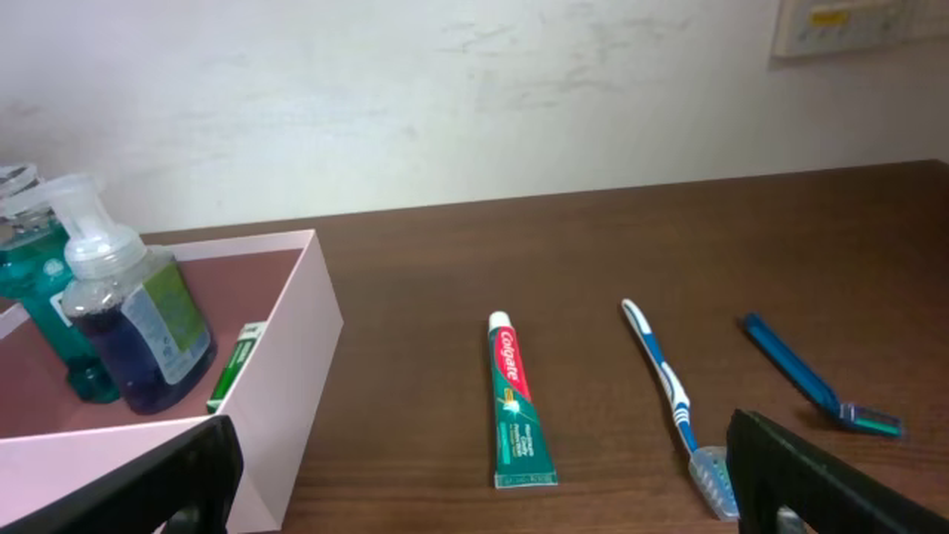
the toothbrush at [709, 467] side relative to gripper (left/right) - Right
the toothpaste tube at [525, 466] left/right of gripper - Right
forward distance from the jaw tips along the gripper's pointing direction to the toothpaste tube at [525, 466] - 12.8 centimetres
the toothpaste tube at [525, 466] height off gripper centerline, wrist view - Down: 14.5 centimetres
